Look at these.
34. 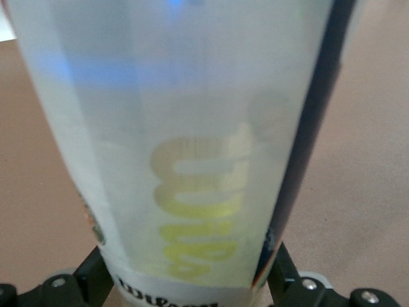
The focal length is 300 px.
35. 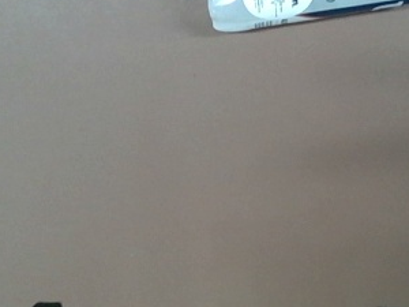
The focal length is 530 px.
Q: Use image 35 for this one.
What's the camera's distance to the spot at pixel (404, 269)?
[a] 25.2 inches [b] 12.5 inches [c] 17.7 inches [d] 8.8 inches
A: a
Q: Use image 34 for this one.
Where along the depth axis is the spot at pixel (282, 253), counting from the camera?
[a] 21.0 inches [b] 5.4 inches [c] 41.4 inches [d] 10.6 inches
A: b
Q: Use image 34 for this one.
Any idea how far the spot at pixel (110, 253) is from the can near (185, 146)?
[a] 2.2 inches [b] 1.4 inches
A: a
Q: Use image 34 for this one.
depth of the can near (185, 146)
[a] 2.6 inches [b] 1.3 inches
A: a
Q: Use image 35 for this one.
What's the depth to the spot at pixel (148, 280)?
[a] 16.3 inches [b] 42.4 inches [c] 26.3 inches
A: c
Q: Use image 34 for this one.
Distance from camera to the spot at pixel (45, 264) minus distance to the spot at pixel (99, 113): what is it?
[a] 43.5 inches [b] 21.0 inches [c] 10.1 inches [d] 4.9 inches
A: d
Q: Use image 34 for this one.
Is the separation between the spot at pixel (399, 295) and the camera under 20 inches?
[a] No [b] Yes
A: b
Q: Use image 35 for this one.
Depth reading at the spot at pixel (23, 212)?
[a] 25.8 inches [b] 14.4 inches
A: a
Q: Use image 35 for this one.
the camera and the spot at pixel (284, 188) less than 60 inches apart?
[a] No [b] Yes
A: b
